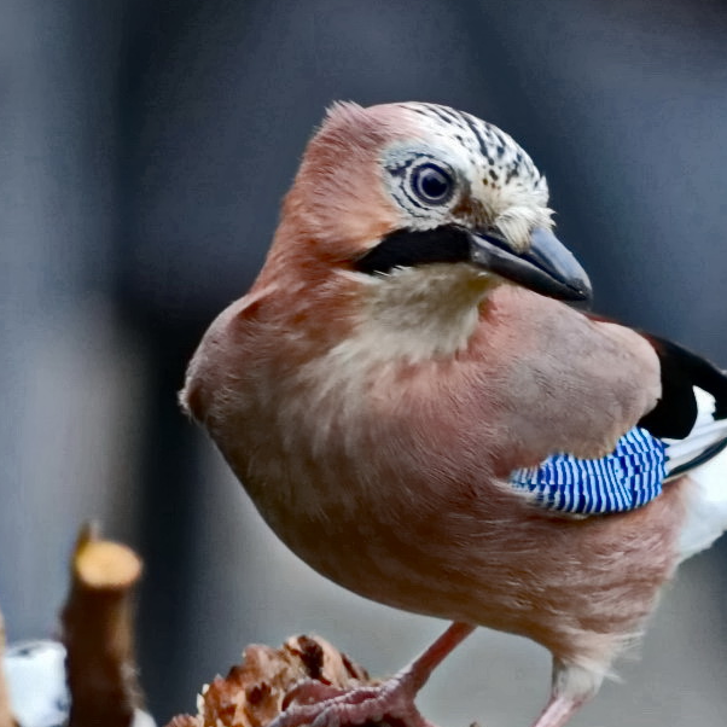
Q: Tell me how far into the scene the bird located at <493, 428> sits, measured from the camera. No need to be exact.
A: Estimated at 74 centimeters.
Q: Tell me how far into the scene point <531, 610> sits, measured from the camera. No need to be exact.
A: Estimated at 78 centimeters.
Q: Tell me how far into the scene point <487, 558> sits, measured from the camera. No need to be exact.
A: Estimated at 76 centimeters.
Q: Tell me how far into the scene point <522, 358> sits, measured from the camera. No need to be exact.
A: Estimated at 74 centimeters.
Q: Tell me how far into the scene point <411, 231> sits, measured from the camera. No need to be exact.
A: Estimated at 65 centimeters.
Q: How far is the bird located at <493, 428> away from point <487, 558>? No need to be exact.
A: Just about 4 centimeters.
